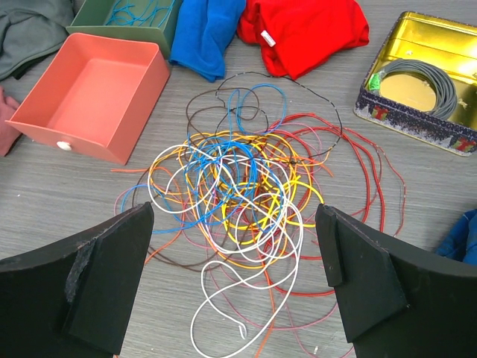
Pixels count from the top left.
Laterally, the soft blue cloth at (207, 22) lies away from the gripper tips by 52 mm left.
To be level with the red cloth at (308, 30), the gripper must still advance 395 mm.
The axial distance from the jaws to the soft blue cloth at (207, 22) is 418 mm.
